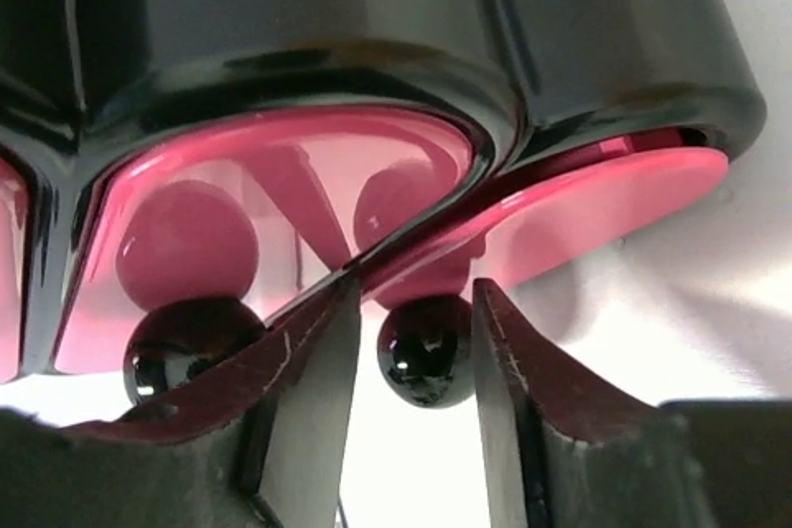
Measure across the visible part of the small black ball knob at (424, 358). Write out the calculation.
Actual size ≈ 2.7 cm
Edge pixels: (423, 300), (425, 407)
Size in pixels = √((425 - 423)² + (407 - 300)²) = 107 px
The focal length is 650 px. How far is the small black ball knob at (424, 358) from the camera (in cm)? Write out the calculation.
Distance = focal length × actual size / size in pixels = 650 × 2.7 / 107 = 16.4 cm
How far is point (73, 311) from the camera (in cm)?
12.0
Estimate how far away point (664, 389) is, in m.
0.150
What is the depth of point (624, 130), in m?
0.097
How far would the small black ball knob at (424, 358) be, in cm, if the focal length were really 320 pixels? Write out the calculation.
Distance = focal length × actual size / size in pixels = 320 × 2.7 / 107 = 8.1 cm
